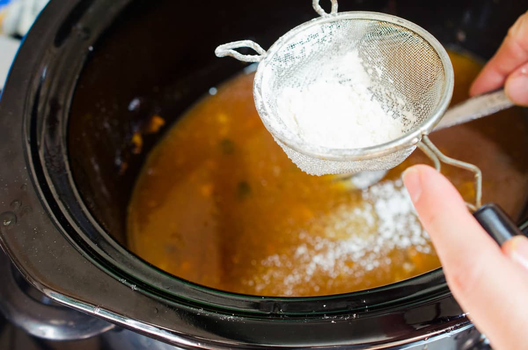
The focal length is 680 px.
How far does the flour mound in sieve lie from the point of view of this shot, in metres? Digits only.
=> 0.310
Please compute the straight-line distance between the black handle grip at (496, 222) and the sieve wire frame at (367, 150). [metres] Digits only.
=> 0.058
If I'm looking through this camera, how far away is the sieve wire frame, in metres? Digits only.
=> 0.279
